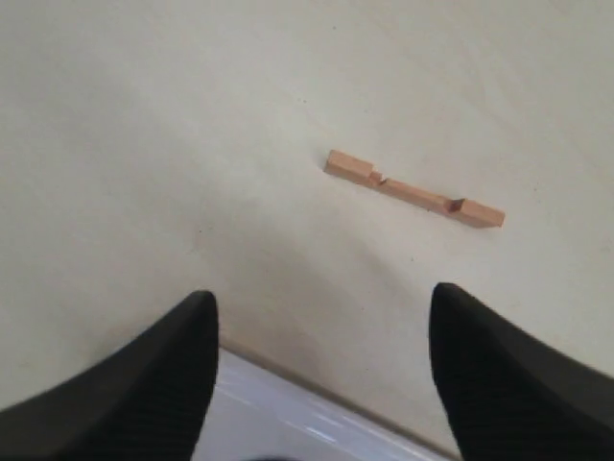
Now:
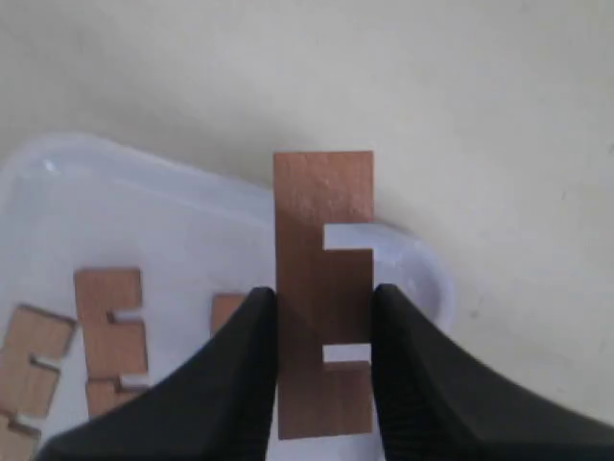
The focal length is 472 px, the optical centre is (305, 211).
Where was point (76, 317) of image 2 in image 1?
out of view
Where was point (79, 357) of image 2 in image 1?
out of view
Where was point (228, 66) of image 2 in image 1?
[330, 277]
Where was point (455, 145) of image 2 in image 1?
hidden
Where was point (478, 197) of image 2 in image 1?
hidden
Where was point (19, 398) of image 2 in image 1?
out of view
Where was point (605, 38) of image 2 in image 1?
out of view
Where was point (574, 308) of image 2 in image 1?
out of view
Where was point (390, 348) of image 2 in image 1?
on the gripper
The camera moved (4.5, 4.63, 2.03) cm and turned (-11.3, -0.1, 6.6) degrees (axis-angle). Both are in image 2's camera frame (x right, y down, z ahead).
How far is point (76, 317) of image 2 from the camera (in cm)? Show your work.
Same point in image 1: out of view, so can't triangulate
Depth by eye ≈ 20.4 cm
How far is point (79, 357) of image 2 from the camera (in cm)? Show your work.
Same point in image 1: out of view, so can't triangulate
Depth by eye ≈ 20.6 cm
